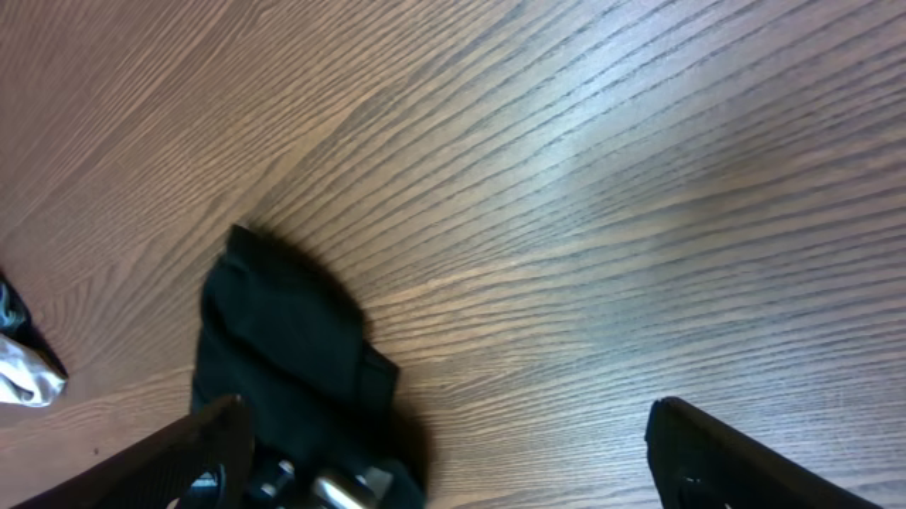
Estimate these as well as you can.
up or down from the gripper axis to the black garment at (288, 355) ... down
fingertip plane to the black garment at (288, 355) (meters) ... 0.208
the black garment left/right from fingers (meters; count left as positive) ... 0.122
